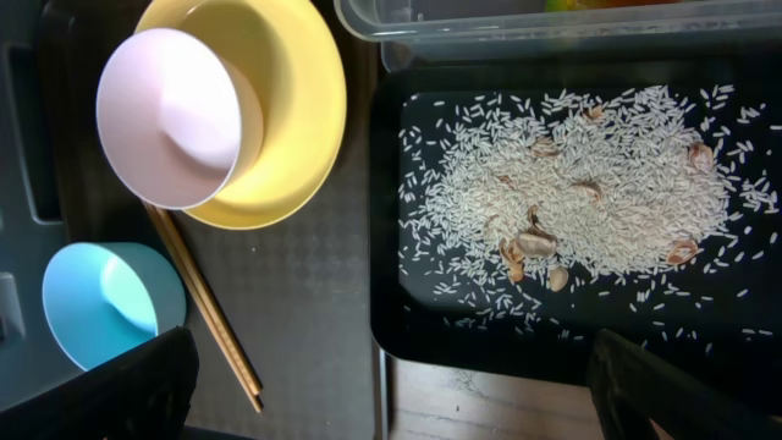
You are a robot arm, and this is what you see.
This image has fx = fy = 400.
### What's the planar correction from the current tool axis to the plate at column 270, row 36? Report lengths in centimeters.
The alignment correction needed for the plate at column 270, row 36 in the gripper's own frame is 8.6 cm to the left and 7.3 cm up.

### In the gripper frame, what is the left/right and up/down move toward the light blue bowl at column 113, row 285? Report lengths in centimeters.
It's 26.0 cm to the left and 14.0 cm down.

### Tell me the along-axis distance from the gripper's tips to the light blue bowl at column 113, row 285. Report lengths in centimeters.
Approx. 23.7 cm.

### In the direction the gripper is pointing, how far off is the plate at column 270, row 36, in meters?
0.242 m forward.

